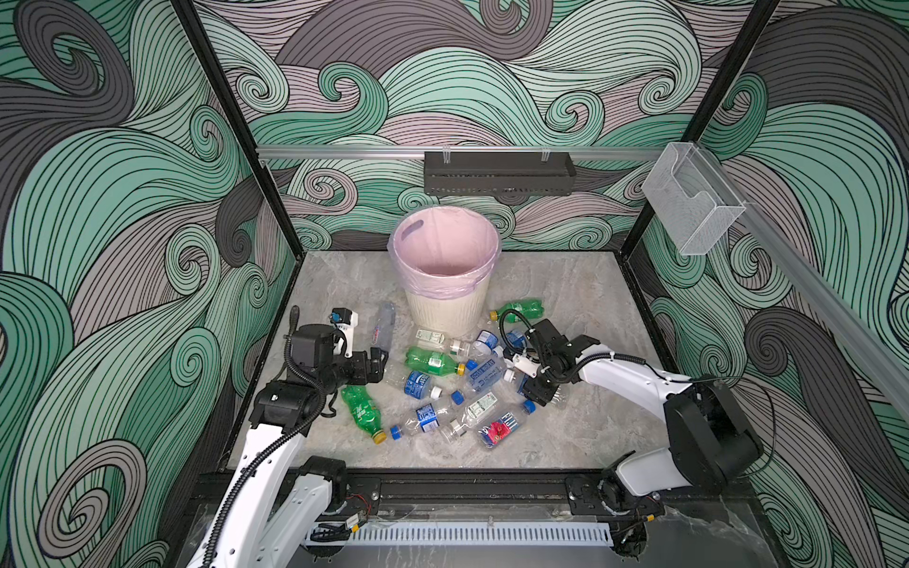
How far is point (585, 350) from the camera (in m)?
0.628
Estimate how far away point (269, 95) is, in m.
0.869
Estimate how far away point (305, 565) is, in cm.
68.6
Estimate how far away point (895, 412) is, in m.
0.493
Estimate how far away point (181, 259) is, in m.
0.729
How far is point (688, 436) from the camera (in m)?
0.435
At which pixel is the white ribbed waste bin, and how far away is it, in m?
(441, 318), 0.918 m
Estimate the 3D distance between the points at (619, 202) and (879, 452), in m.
0.795
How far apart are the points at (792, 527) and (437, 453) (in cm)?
72.1
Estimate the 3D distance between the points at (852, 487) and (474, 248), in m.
0.849
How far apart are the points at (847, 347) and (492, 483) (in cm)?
68.3
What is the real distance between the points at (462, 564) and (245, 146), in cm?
112.5
